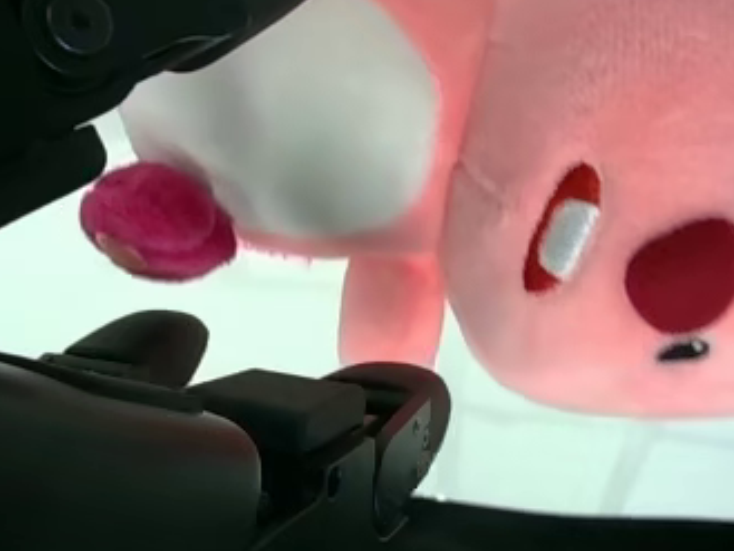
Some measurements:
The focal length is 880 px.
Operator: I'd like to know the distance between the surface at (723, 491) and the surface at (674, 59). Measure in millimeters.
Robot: Around 339 millimeters
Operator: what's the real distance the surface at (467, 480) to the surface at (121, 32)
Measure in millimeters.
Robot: Around 413 millimeters
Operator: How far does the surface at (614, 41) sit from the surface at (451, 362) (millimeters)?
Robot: Around 239 millimeters
